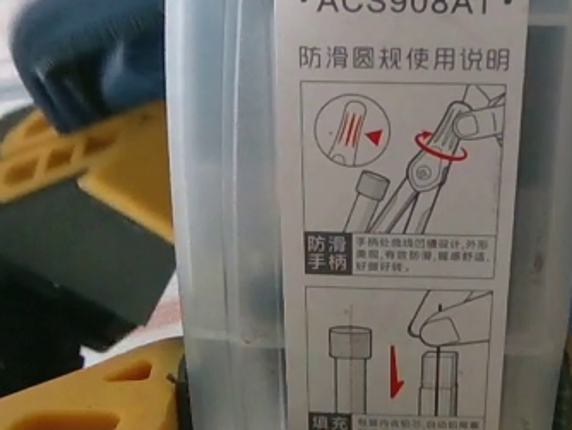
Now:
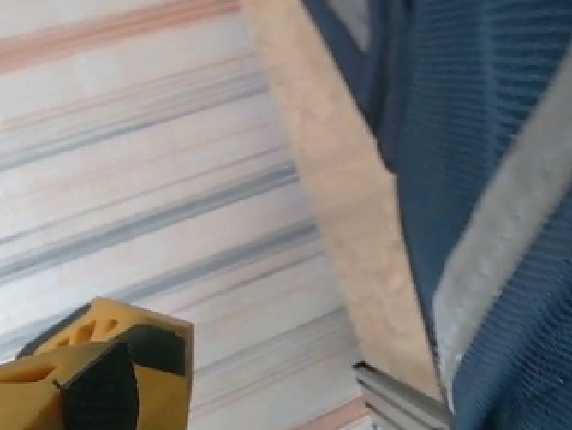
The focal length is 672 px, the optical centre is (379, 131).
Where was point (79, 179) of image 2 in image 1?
[4, 26]
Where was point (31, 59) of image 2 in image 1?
out of view
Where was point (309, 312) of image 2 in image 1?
hidden
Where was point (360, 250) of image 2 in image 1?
hidden
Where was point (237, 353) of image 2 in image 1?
hidden
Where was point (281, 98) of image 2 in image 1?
out of view
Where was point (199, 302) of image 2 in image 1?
hidden
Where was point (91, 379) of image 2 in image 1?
on the gripper
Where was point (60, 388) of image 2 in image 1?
on the gripper
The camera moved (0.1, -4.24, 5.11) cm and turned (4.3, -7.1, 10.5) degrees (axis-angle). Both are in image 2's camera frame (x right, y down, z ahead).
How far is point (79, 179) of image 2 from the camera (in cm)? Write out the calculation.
Match in image 1: (4, 26)
Lens distortion: small
With the camera's turn undone = (4, 26) rotated by (-4.3, 7.1, -10.5) degrees = (101, 140)
Disparity in y = 140 − 179 = -39 px
Pixels from centre = 140 − 131 = 9 px
Depth = (focal length × move down − pixels from centre × move ahead) ÷ disparity = (672 × (-4.24) − 9 × 5.11) ÷ (-39) = (-2849.28 − 45.99) ÷ (-39) = -2895.27 ÷ (-39) = 74.2 cm
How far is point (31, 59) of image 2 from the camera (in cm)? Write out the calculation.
Match in image 1: out of view, so can't triangulate
Depth by eye ≈ 73.5 cm
